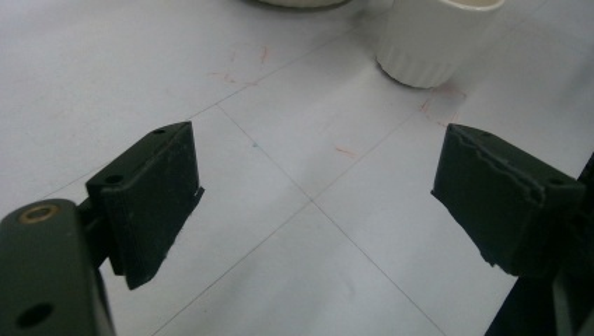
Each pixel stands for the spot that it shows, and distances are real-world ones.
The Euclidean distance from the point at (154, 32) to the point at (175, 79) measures 5.3 centimeters.
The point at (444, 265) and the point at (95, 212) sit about 16.5 centimeters from each other.
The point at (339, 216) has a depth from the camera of 17.2 centimeters.
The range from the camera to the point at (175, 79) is 21.0 centimeters.
